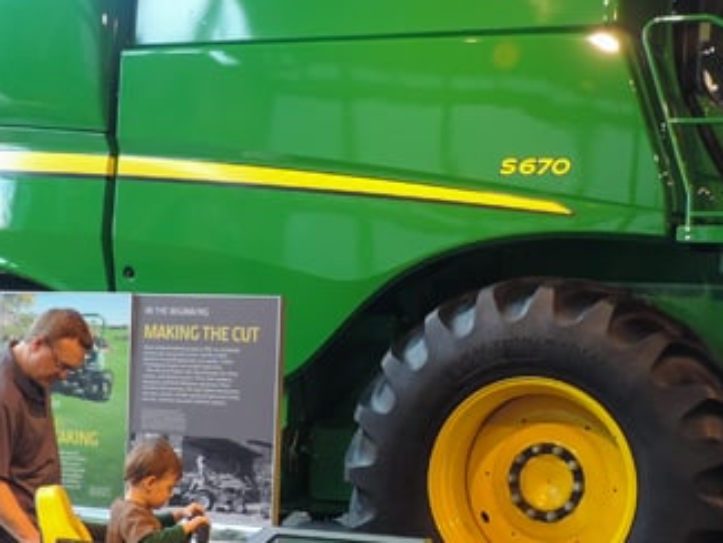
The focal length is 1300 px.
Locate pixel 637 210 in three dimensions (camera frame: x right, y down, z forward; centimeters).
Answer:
(100, -22, 467)

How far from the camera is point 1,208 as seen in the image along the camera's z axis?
5645 millimetres

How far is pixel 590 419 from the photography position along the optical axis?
187 inches

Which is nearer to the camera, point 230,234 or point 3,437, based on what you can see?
point 3,437

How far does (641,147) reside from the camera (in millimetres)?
4680

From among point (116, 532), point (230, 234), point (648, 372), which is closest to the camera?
point (116, 532)

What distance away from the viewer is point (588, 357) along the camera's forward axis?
14.8 ft

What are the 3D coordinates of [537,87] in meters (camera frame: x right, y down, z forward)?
(0.66, -0.68, 4.84)

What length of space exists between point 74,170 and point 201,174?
60 cm

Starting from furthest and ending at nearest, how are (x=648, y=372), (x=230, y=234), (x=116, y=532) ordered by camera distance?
(x=230, y=234) → (x=648, y=372) → (x=116, y=532)

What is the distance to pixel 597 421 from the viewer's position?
4.73 meters

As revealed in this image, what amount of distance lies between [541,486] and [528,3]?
181cm

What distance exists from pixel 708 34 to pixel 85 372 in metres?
2.83

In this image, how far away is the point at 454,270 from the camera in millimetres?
5246

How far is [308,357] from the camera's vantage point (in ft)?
16.9

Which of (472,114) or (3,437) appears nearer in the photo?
(3,437)

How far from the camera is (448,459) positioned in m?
4.84

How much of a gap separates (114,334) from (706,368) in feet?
7.51

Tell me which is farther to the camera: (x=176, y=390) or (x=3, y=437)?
(x=176, y=390)

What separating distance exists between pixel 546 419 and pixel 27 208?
7.80 feet

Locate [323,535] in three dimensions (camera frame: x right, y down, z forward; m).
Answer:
(-0.12, 0.86, 4.23)

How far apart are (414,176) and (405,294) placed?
1.87ft

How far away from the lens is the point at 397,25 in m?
5.06
